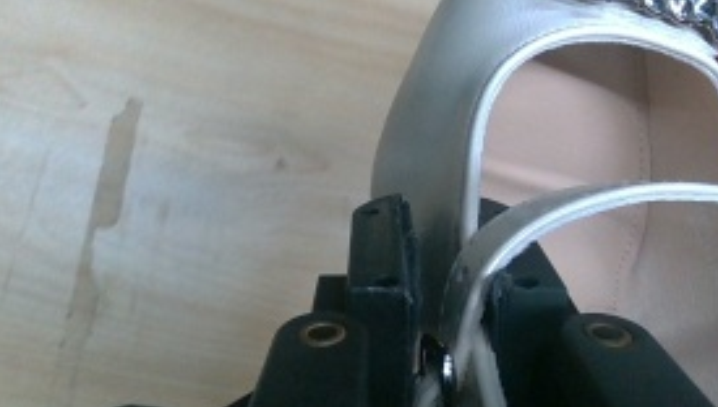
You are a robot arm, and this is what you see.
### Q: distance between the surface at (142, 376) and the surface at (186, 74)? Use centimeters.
approximately 12.3 cm

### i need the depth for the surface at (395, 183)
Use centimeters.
approximately 12.9 cm

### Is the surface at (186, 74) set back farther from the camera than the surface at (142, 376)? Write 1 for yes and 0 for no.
1

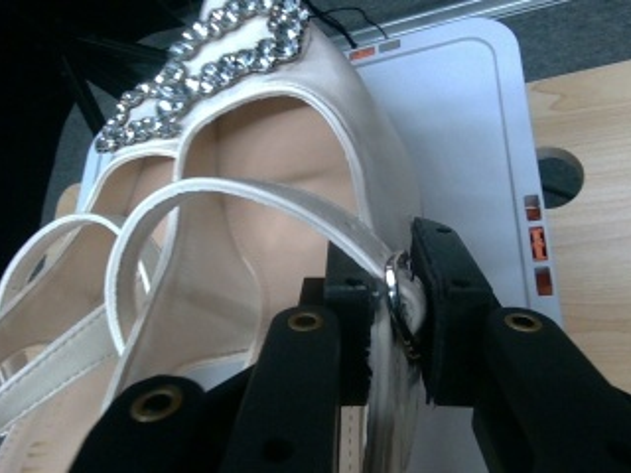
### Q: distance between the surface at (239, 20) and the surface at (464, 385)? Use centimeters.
approximately 16.0 cm

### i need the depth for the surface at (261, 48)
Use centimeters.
approximately 16.7 cm

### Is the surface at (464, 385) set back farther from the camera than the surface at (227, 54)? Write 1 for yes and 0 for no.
0

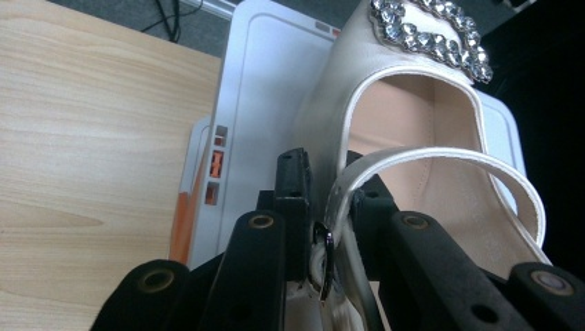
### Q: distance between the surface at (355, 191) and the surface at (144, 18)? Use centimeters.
approximately 113.5 cm

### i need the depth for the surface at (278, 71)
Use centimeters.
approximately 16.2 cm

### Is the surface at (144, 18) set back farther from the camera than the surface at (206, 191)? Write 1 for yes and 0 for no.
1

